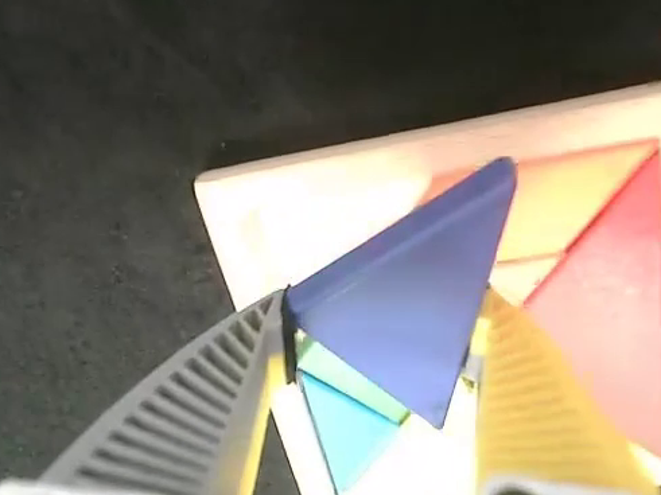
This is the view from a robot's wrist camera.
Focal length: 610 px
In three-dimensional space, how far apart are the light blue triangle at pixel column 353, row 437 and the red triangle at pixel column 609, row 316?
about 7.8 centimeters
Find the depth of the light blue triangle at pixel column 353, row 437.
about 18.1 centimeters
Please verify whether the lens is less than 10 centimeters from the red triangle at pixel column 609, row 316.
no
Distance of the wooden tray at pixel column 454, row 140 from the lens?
about 13.7 centimeters
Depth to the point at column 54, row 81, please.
about 14.2 centimeters
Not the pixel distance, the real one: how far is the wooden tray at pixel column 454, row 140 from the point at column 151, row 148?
about 7.3 centimeters
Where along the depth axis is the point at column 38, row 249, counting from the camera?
about 16.5 centimeters
